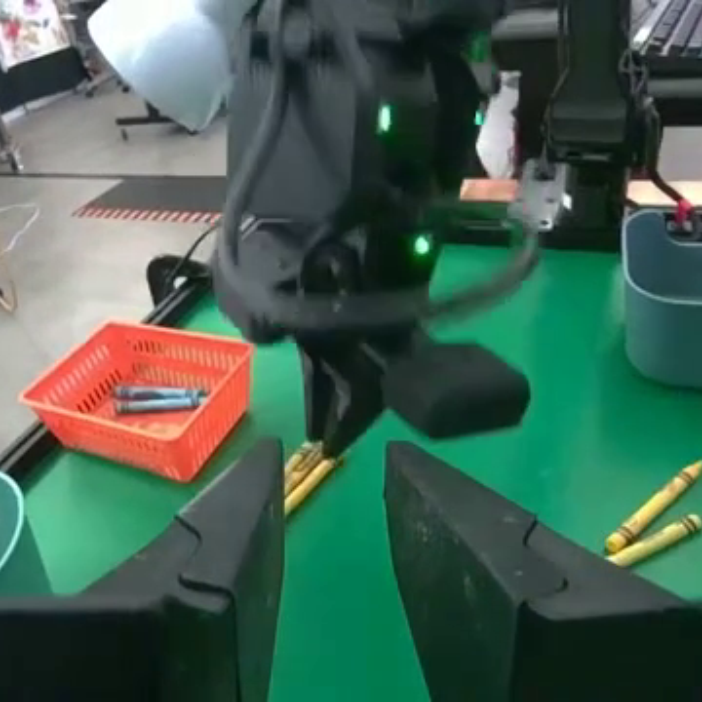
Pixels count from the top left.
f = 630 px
The yellow crayon @ (634, 525) lies ahead of the gripper tips, along the gripper axis, by 203 millimetres.
Going by the hand-eye camera, the hand must shift toward the yellow crayon @ (634, 525) down.
Distance from the fingertips to the blue crayon @ (166, 402): 419 millimetres.
To grasp the yellow crayon @ (634, 525), the jaws have to slide right.
